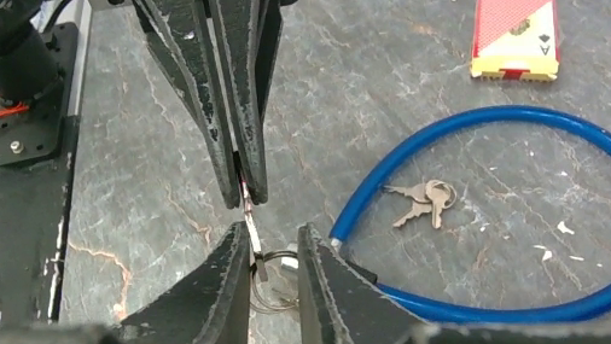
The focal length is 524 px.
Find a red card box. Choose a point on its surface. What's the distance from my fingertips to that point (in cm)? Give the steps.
Where the fingertips would meet: pixel (274, 231), depth ~ 15.0 cm
Red card box: pixel (516, 36), depth ~ 43.5 cm
Forward = object depth - fingertip depth = 43.5 - 15.0 = 28.5 cm
Right of the fingertips ~ 19.9 cm
Down from the fingertips ~ -13.1 cm
Straight-line distance = sqrt(forward**2 + right**2 + down**2) = sqrt(28.5**2 + 19.9**2 + (-13.1)**2) = 37.1 cm
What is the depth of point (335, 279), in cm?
10.0
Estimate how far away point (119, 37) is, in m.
0.56
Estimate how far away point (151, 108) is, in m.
0.48
